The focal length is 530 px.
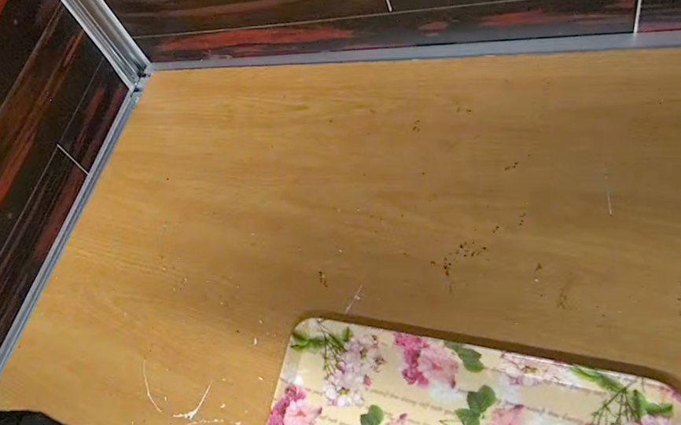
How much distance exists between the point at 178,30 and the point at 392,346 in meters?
0.544

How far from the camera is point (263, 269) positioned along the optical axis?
1.920 feet

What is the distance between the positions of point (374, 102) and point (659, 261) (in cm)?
30.2

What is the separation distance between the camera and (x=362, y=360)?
0.504 m

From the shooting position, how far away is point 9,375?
615mm

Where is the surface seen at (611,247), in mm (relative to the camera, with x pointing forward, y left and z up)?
(506, -205, -28)

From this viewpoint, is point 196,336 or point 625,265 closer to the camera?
point 625,265

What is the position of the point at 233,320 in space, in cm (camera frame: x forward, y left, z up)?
(56.4, 11.6, -11.0)

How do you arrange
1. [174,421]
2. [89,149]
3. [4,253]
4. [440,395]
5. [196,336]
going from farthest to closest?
[89,149] → [4,253] → [196,336] → [174,421] → [440,395]

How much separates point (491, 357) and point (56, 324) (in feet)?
1.691

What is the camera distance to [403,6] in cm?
64.5

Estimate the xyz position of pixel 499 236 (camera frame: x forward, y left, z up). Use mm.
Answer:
(535, -132, -21)

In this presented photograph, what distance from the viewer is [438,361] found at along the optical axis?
1.601ft

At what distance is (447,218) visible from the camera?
0.557 meters

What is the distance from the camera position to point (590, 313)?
1.588ft

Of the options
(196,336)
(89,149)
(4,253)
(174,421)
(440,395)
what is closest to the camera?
(440,395)

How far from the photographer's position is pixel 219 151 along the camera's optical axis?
0.697 m

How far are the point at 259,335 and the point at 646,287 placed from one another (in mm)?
319

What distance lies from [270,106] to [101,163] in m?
0.300

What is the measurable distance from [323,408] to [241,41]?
0.502 metres

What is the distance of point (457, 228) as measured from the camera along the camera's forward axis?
0.549m

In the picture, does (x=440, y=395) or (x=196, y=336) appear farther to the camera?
(x=196, y=336)

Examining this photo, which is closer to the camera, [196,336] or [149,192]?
[196,336]
